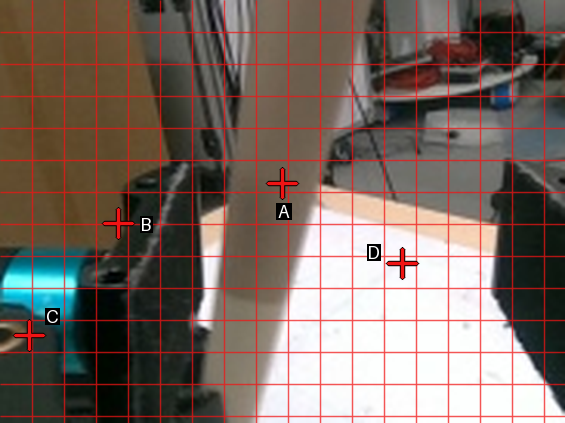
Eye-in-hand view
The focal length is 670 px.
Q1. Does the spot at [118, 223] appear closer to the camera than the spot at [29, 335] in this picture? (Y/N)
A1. N

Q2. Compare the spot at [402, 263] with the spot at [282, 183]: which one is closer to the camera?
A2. the spot at [282, 183]

